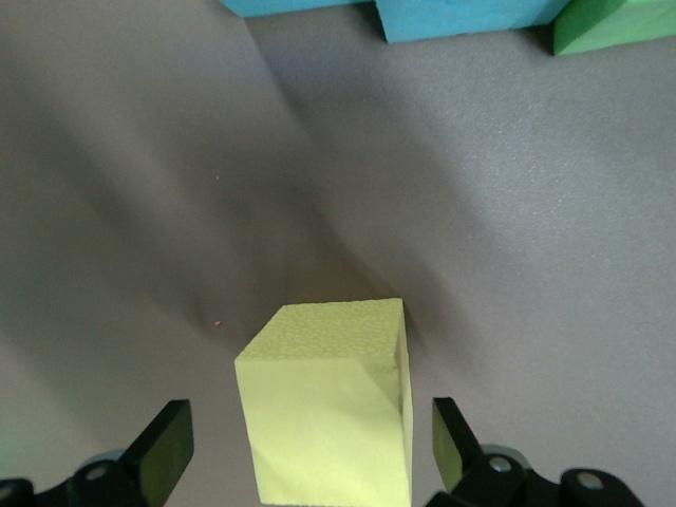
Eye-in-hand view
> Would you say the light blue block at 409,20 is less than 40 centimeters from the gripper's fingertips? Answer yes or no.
Yes.
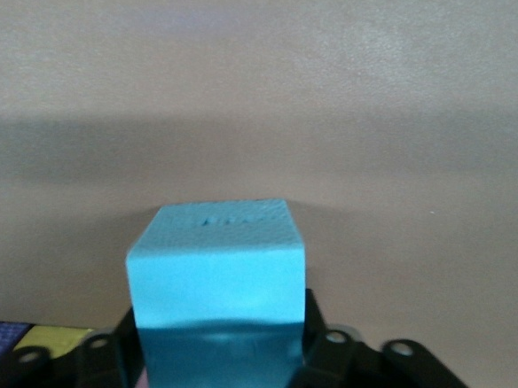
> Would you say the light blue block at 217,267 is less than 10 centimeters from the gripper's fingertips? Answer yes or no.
Yes.
